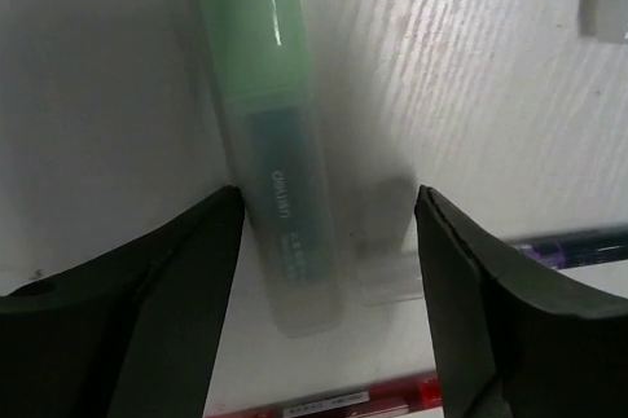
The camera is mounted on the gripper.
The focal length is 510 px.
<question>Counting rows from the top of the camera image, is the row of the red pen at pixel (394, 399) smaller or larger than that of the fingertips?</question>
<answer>larger</answer>
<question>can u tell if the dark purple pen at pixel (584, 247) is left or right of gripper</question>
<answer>right</answer>
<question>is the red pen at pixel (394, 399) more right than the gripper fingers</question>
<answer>yes</answer>
